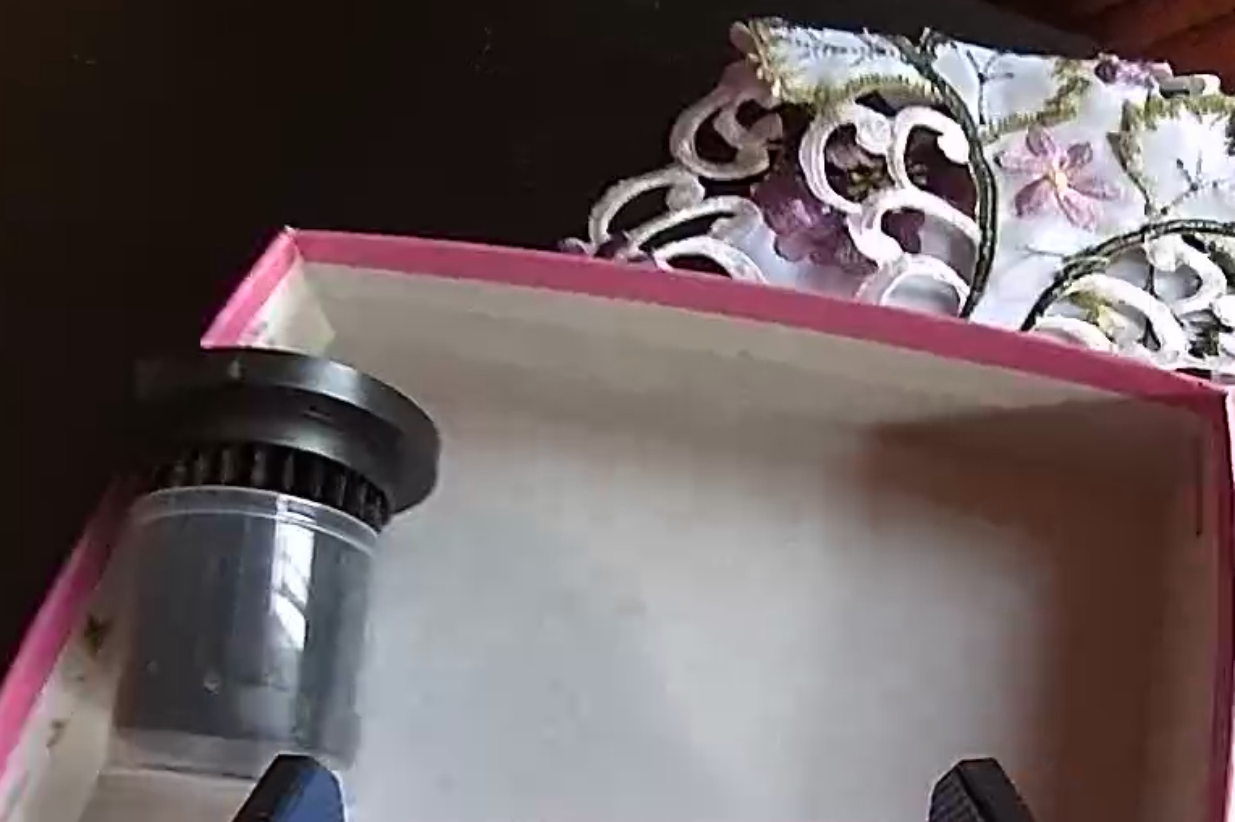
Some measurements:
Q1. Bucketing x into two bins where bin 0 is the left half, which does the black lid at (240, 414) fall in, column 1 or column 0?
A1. column 0

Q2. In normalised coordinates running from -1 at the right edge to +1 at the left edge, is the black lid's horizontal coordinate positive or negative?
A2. positive

